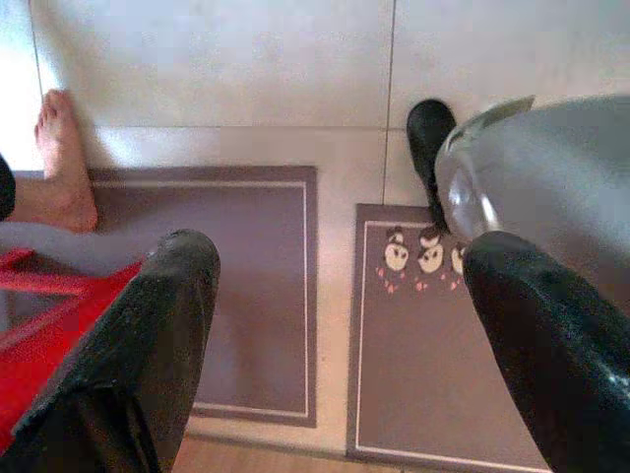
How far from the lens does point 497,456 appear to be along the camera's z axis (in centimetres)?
69.3

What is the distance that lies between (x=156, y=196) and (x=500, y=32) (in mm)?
565

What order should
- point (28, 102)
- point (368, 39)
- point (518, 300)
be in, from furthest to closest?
point (28, 102) > point (368, 39) > point (518, 300)

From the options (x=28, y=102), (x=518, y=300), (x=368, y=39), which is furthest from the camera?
(x=28, y=102)

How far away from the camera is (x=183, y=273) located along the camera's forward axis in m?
0.077

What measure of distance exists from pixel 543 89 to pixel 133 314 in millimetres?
626

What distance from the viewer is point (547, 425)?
0.228 feet

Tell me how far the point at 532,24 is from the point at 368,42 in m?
0.216

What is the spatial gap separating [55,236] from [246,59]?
1.477ft

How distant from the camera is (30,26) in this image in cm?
62.7

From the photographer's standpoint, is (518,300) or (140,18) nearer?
(518,300)

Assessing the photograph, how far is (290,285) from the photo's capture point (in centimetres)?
66.7

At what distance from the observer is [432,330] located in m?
0.651

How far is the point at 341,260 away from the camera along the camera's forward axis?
647 millimetres

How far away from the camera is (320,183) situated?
2.048 ft

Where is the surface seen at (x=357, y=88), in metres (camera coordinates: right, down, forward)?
(0.059, -0.213, 0.585)

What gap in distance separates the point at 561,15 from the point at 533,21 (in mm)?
34

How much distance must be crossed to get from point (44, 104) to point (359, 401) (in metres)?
0.714

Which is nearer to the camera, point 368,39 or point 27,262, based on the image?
point 368,39

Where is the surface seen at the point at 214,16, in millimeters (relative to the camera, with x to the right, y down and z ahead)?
(-150, -317, 584)

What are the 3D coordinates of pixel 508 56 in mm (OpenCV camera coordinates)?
(260, -242, 544)

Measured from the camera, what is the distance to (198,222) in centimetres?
65.9

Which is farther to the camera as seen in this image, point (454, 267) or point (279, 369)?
point (279, 369)
